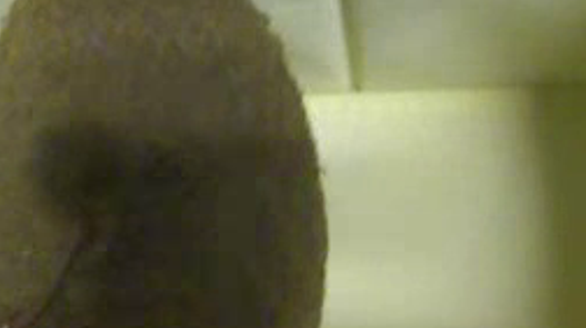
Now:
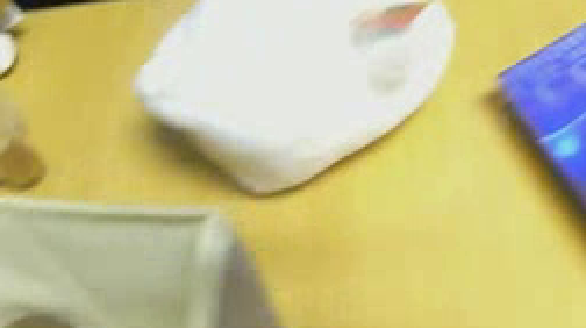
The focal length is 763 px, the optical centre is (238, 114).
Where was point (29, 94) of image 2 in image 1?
out of view
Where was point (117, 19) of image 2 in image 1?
out of view
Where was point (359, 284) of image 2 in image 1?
out of view
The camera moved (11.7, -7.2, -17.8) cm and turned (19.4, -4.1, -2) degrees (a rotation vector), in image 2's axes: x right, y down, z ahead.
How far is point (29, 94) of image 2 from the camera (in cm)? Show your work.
Same point in image 1: out of view, so can't triangulate
Estimated depth ≈ 62.8 cm
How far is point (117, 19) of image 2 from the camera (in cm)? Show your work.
Same point in image 1: out of view, so can't triangulate
Estimated depth ≈ 67.0 cm
